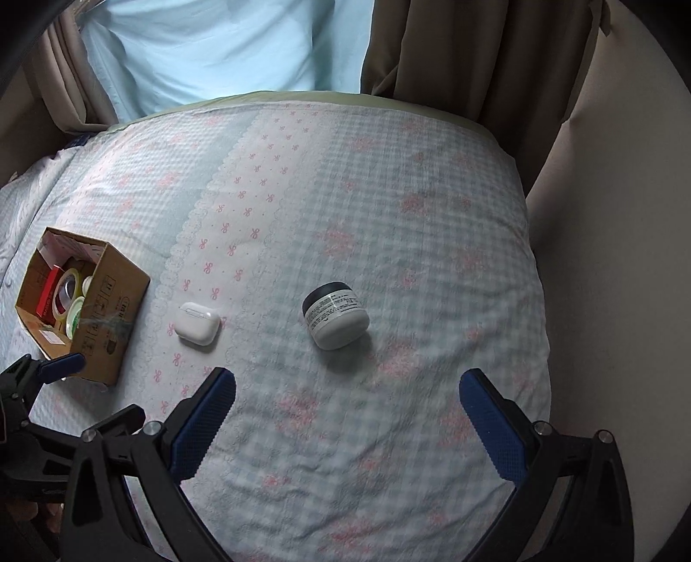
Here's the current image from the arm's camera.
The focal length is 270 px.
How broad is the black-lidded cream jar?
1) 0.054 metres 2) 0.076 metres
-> 1)
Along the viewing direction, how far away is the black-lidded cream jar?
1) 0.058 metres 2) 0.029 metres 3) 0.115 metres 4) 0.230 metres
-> 4)
